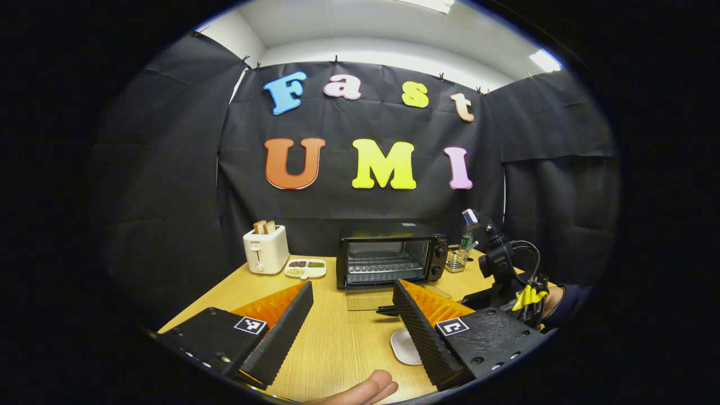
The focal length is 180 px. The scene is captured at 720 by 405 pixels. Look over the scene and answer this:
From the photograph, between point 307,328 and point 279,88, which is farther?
point 279,88

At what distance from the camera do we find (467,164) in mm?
874

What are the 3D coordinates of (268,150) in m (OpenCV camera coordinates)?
(-0.441, -0.313, 0.772)

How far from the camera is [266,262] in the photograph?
0.499m

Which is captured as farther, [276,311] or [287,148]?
[287,148]

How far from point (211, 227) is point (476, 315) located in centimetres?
93.5

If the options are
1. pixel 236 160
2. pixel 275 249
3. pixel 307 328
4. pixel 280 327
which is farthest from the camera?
pixel 236 160

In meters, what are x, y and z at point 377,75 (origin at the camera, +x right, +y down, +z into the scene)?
(0.134, -0.969, 0.864)

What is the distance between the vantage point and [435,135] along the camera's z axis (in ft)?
2.986

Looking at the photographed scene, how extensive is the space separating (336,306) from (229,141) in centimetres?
93.9

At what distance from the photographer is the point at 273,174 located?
0.783m

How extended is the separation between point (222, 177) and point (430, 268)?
0.986m

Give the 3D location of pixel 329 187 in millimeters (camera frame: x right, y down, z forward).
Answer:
(-132, -100, 840)

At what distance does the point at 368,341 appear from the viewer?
0.821ft

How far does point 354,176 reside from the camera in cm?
86.4

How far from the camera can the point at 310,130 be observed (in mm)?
819

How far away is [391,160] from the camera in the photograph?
0.895 meters

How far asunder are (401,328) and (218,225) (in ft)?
2.888

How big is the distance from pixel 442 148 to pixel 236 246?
1271mm

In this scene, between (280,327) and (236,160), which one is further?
(236,160)

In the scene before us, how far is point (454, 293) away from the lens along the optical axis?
0.406 metres

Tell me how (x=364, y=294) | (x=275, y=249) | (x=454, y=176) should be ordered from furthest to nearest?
(x=454, y=176)
(x=275, y=249)
(x=364, y=294)

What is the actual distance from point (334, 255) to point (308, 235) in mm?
171
